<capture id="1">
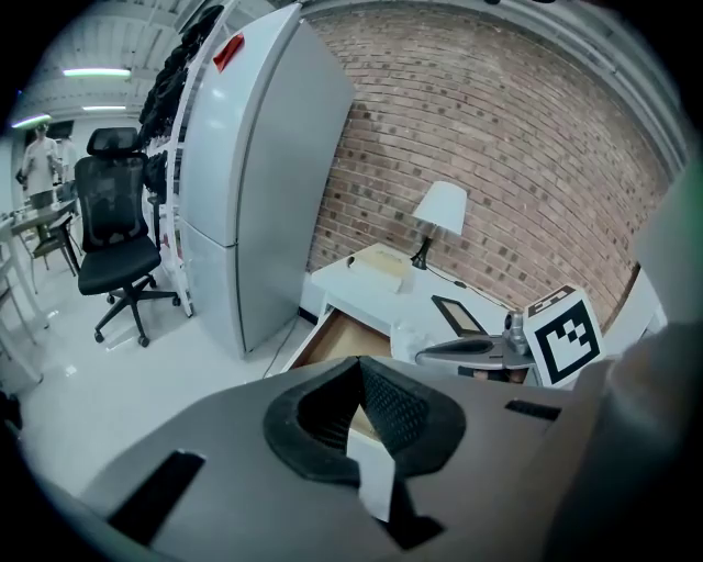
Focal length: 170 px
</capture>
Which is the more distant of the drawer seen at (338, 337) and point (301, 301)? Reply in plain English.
Between the drawer seen at (338, 337) and point (301, 301), the greater distance from the camera belongs to point (301, 301).
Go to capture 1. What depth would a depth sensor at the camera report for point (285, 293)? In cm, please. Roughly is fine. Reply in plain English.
The camera sees point (285, 293) at a depth of 96 cm.
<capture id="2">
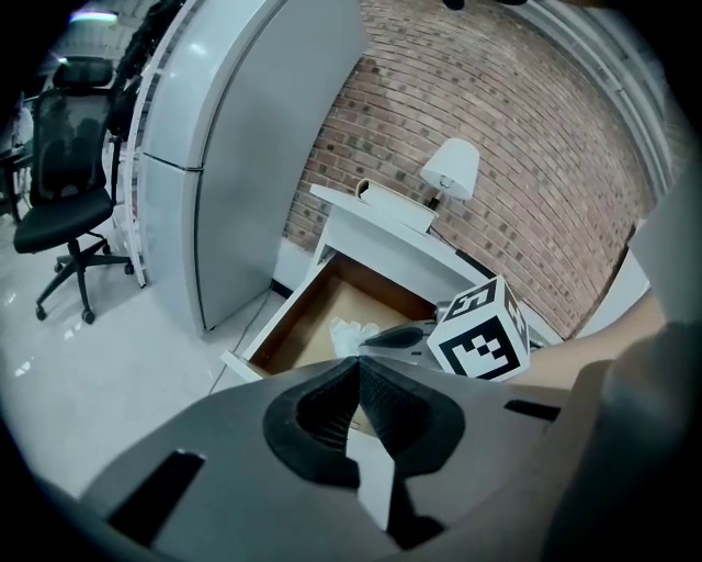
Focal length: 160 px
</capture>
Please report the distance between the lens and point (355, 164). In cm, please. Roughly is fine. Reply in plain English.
Looking through the camera, point (355, 164) is about 69 cm away.
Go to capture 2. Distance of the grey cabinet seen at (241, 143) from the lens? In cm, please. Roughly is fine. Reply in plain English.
The distance from the camera to the grey cabinet seen at (241, 143) is 34 cm.
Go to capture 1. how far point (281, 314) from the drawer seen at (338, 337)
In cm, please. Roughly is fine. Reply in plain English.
The drawer seen at (338, 337) lies at a distance from point (281, 314) of about 65 cm.
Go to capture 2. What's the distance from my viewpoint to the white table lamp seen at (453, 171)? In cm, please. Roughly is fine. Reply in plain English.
As far as I can tell, the white table lamp seen at (453, 171) is 44 cm from the camera.
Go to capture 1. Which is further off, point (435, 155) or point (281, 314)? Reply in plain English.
Measured from the camera, the farther of point (435, 155) and point (281, 314) is point (281, 314).
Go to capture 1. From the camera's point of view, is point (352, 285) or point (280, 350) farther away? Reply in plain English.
Depth comparison of point (280, 350) and point (352, 285): the farther is point (280, 350).
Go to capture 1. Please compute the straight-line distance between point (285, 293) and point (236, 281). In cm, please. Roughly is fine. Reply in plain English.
Straight-line distance, point (285, 293) to point (236, 281): 39 cm.
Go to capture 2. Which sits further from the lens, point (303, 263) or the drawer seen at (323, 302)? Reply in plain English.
Between point (303, 263) and the drawer seen at (323, 302), the one that lies farther from the camera is point (303, 263).
